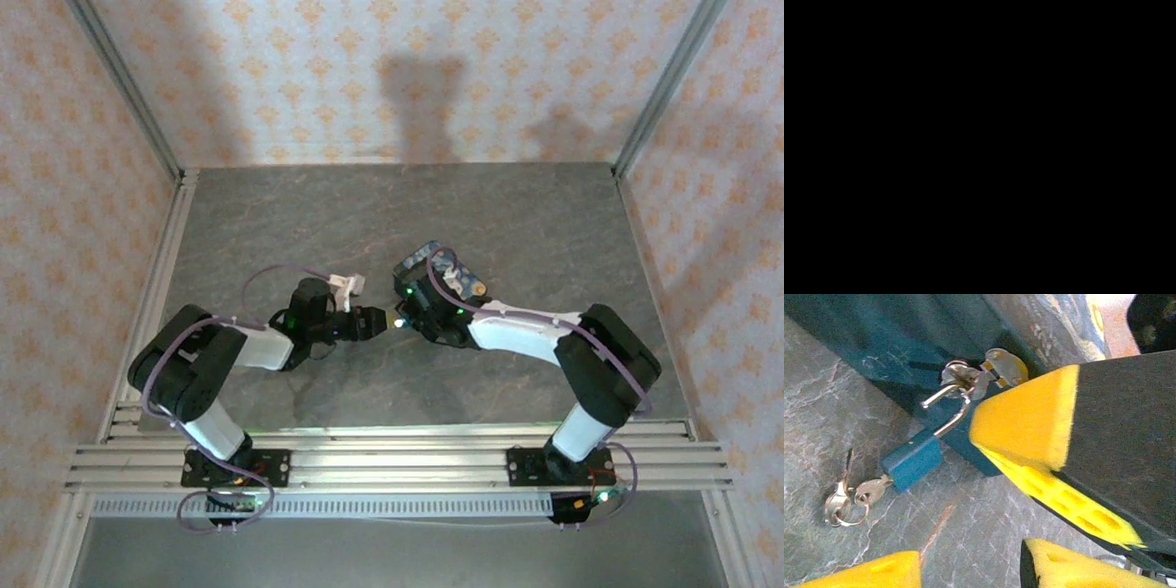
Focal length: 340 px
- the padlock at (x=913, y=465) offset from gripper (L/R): 1 in left.
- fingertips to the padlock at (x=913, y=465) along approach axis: 2 in.
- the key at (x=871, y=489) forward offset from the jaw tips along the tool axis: 2 in.
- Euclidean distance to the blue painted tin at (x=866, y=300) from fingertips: 4 in.
